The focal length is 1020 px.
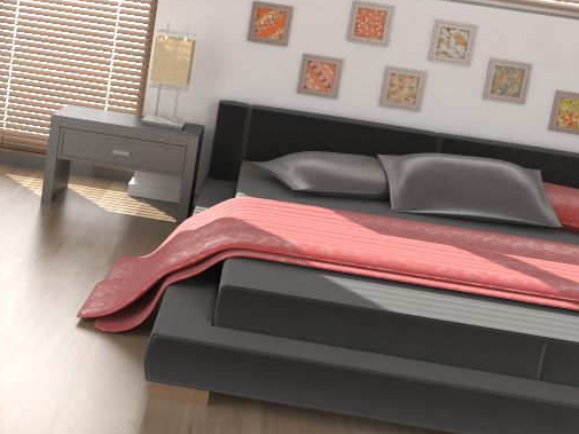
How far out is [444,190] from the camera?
4.36 m

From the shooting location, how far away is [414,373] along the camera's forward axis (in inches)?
112

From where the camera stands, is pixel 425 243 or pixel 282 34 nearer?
pixel 425 243

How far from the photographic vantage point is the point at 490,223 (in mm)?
4391

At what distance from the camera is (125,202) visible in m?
5.01

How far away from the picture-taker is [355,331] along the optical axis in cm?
293

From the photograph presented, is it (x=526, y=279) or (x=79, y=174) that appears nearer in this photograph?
(x=526, y=279)

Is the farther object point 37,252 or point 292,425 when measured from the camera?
point 37,252

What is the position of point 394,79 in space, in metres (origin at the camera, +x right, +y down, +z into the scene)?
(0.52, -0.68, 5.07)

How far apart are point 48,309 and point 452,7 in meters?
2.65

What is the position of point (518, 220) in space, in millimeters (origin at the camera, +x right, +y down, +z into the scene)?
(944, 9, 4364)

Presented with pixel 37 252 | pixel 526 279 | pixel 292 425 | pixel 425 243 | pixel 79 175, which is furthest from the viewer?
pixel 79 175

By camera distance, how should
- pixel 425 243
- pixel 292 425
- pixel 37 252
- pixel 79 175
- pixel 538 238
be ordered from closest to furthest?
pixel 292 425 → pixel 425 243 → pixel 37 252 → pixel 538 238 → pixel 79 175

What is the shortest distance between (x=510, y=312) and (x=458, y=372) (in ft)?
1.10

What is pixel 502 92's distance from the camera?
16.7 ft

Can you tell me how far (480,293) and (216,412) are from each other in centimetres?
93

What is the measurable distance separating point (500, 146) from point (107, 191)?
195 cm

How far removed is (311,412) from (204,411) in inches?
12.5

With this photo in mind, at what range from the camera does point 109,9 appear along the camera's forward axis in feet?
17.2

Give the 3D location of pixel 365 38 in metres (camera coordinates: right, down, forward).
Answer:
(0.37, -0.88, 5.01)

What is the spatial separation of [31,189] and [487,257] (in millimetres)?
2395

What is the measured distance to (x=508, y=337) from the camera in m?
2.95

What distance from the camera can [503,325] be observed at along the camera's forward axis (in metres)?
2.99
